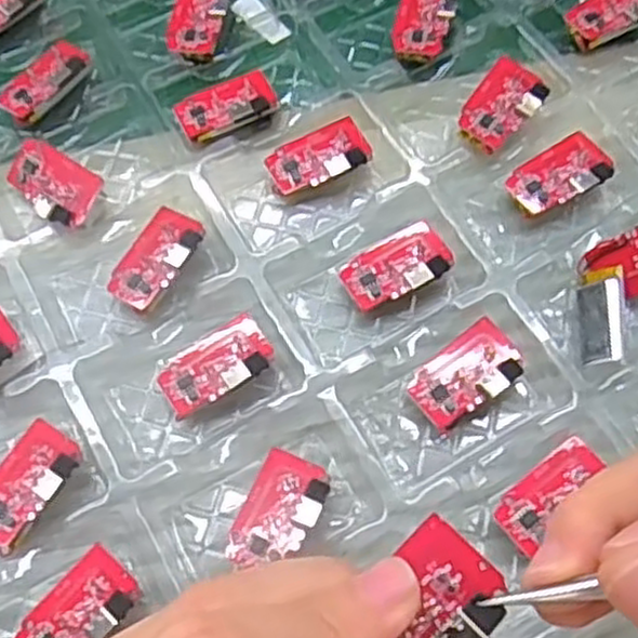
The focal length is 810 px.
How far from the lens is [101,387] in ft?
0.87

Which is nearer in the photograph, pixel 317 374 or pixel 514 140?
pixel 317 374

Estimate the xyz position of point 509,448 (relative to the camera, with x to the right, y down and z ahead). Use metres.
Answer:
(0.059, 0.040, 0.251)

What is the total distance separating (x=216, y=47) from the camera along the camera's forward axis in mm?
319

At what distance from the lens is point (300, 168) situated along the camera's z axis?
283 mm

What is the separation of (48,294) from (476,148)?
0.16m

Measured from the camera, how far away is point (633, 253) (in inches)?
10.43

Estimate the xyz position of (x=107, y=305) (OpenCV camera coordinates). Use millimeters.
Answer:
(-71, -5, 275)

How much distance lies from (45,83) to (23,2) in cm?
4.5

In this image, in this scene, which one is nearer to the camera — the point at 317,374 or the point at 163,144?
the point at 317,374

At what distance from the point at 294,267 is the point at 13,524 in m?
0.12

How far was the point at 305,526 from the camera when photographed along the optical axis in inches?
9.22

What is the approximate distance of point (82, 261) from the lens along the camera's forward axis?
28.2 cm

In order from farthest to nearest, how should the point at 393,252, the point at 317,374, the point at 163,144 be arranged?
the point at 163,144 → the point at 393,252 → the point at 317,374

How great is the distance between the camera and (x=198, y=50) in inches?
12.23

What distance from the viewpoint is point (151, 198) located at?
29.0 cm

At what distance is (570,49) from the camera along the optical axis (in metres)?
0.31

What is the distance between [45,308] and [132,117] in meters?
0.08

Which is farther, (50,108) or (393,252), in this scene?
(50,108)

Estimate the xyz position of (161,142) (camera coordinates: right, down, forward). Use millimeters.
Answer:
(-58, -65, 298)

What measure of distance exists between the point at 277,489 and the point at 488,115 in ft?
0.49

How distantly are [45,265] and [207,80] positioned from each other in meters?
0.09

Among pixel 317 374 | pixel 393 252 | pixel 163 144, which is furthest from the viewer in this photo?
pixel 163 144
